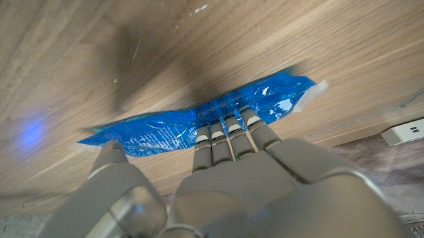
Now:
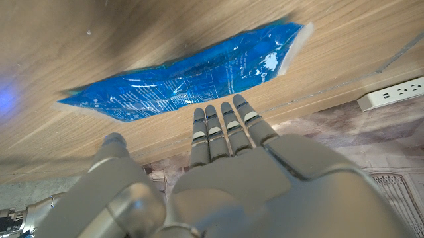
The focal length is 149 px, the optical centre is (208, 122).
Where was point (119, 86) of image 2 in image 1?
[138, 126]
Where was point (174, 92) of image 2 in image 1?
[190, 133]
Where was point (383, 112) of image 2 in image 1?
[414, 147]
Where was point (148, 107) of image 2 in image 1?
[162, 145]
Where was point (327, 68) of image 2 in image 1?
[346, 104]
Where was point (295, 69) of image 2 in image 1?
[311, 106]
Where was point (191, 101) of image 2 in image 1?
hidden
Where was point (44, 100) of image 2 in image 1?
[65, 138]
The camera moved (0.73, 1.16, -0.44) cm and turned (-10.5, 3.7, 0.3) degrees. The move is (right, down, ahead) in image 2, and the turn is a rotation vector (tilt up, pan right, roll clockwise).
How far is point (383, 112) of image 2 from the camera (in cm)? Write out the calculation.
Match in image 1: (414, 147)
Lens distortion: small
Without the rotation = (414, 147) rotated by (10.5, -3.7, -0.3) degrees = (386, 118)
Shift in y = 118 − 112 = 6 px, too small to triangulate
Depth by eye ≈ 51.6 cm
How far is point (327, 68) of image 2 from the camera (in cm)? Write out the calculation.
Match in image 1: (346, 104)
Lens distortion: small
Without the rotation = (346, 104) rotated by (10.5, -3.7, -0.3) degrees = (334, 76)
Shift in y = 76 − 68 = 8 px, too small to triangulate
Depth by eye ≈ 26.7 cm
